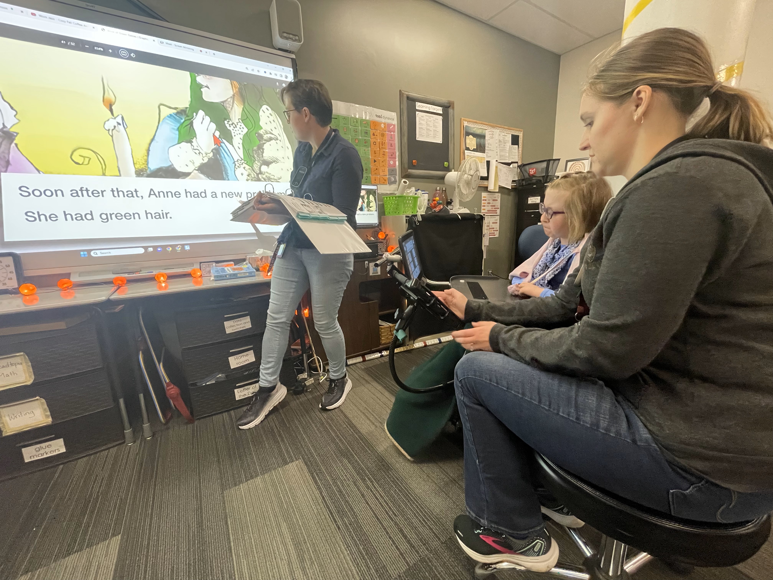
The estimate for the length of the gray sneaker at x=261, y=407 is 0.9 feet.
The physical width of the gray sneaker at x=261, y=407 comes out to 0.3 feet.
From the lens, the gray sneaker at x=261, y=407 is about 5.2 feet away.
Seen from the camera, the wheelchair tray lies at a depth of 5.2 feet.
